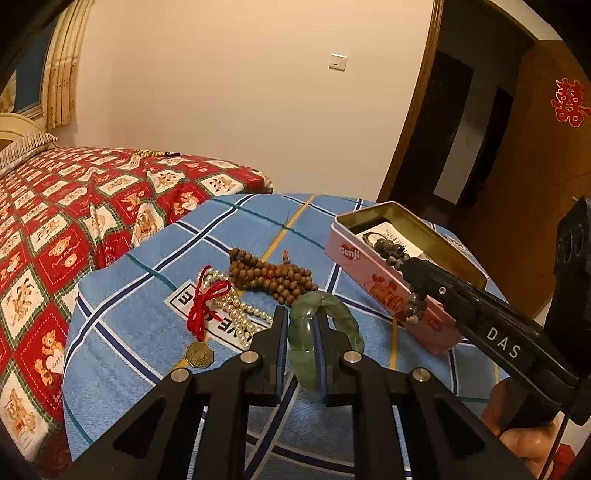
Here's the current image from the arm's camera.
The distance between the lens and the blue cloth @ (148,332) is 14.1 centimeters.
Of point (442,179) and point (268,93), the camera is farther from point (442,179).
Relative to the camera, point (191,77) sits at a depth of 101.7 centimeters.
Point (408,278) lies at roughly 15.0 centimeters from the camera.
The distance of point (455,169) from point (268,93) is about 259.4 centimeters.
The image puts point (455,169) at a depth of 233.1 centimeters.
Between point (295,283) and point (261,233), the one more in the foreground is point (295,283).
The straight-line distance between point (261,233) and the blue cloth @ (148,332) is 17.5 centimeters.
